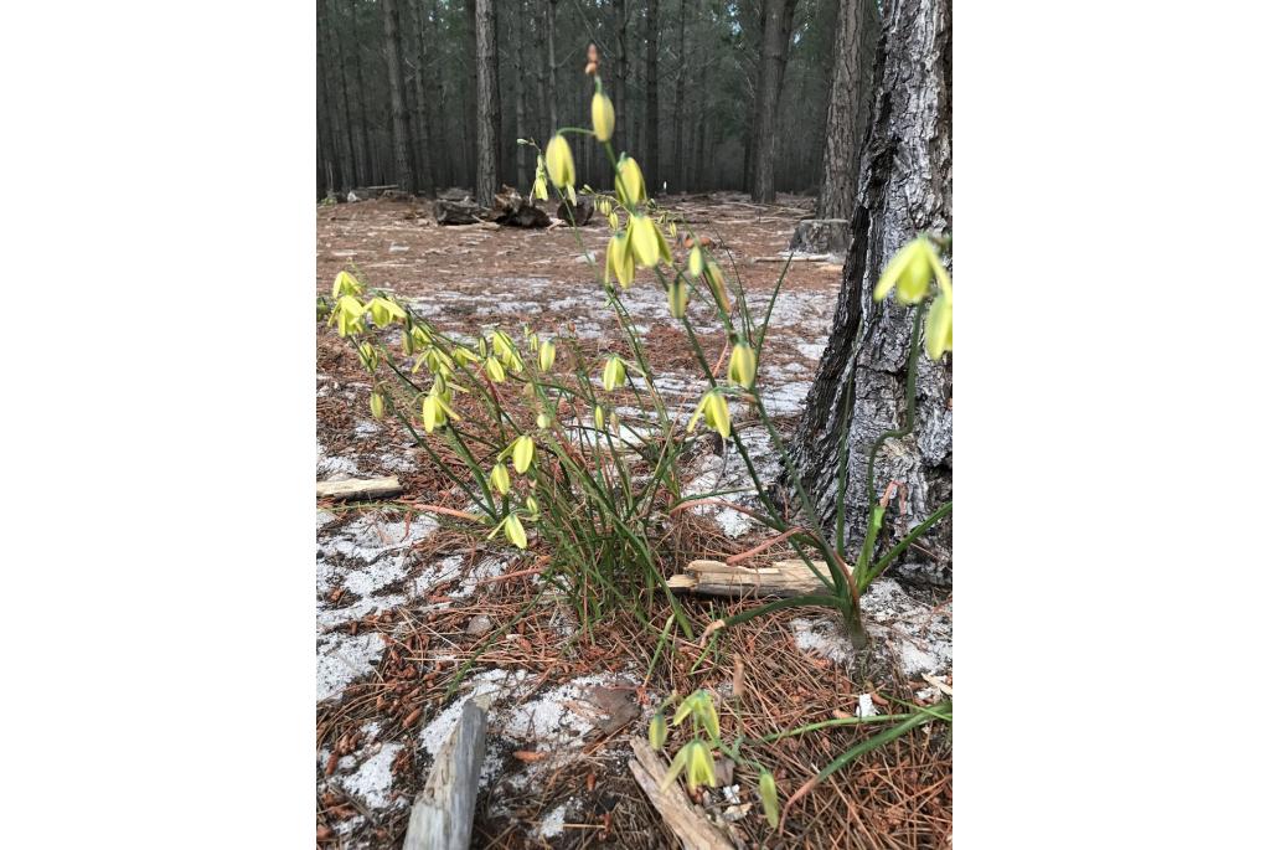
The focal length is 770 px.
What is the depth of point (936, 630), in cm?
60.4
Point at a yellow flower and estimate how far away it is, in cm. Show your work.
Position in the image: (912, 272)
Edge pixels: (874, 299), (939, 253)
Size in pixels = √((939 - 874)² + (299 - 253)²) = 80 px
True size ≈ 3.4 cm
Depth = focal length × true size / size in pixels = 770 × 3.4 / 80 = 32.7 cm
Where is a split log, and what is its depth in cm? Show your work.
Position in the image: (749, 578)
Edge pixels: (667, 580), (848, 568)
Size in pixels = √((848 - 667)² + (580 - 568)²) = 181 px
True size ≈ 15.1 cm
Depth = focal length × true size / size in pixels = 770 × 15.1 / 181 = 64.2 cm
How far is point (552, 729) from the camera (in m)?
0.554
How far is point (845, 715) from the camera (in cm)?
55.3
